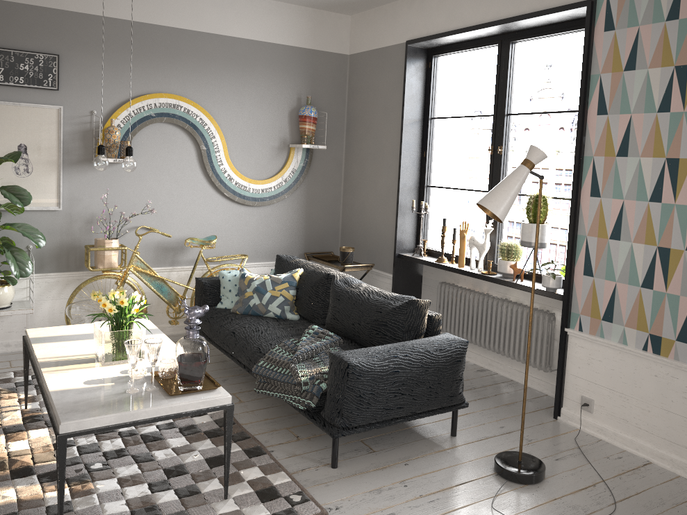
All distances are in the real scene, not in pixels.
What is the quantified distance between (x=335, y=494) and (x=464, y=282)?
2537mm

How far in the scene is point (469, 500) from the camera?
9.88 feet

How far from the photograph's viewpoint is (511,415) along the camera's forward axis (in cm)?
405

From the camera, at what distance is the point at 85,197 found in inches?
192

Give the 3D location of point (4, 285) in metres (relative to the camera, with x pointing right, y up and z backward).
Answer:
(-2.43, -0.20, -4.41)

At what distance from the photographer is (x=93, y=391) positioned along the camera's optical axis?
277cm

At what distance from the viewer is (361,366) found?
3.14 m

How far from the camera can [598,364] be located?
12.4ft

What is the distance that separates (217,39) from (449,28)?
2.00 m

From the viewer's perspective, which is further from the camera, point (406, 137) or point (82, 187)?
point (406, 137)

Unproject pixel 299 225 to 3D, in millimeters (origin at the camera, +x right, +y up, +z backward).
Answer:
(-424, 307, -5942)

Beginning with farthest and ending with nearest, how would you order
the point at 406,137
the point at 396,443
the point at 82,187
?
the point at 406,137, the point at 82,187, the point at 396,443

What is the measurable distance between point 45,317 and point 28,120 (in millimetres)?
1532

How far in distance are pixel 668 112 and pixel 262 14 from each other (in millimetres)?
3539

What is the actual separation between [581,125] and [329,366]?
6.94 ft

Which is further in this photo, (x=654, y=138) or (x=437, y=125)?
(x=437, y=125)

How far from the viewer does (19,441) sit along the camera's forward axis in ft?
10.9

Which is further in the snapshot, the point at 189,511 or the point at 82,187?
the point at 82,187

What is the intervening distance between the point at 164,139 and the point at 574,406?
3.71 meters

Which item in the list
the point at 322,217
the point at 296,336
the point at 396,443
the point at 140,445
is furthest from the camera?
the point at 322,217

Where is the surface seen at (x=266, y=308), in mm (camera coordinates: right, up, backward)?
(-561, -369, -4505)

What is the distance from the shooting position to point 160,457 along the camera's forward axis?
3.24 m

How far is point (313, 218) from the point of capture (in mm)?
6012
